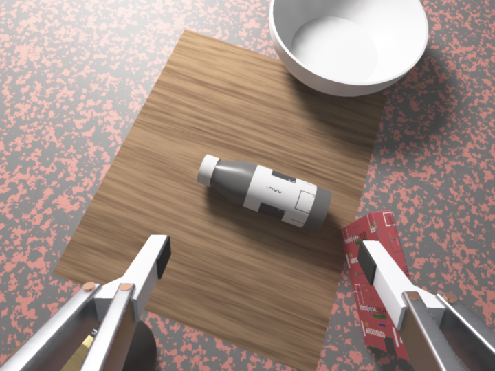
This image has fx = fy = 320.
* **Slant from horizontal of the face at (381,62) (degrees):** 37
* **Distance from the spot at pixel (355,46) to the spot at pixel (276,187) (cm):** 23.0
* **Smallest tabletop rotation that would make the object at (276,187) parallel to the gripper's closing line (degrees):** 18
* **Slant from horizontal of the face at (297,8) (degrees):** 46
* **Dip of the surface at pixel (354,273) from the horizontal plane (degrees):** 90
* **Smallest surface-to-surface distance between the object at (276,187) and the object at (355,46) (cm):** 10.1
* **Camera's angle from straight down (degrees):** 18
